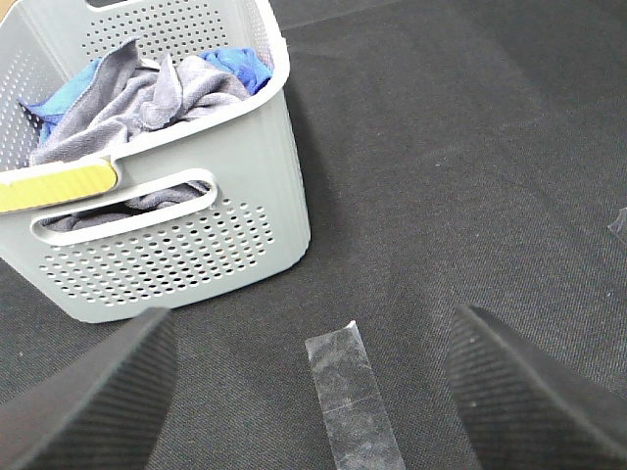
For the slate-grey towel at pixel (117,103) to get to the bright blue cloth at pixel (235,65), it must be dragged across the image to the right.
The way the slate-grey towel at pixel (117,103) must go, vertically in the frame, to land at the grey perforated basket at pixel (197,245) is down.
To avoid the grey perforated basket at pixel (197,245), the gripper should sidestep right.
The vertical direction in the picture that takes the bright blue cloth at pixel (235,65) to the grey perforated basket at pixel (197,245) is down.
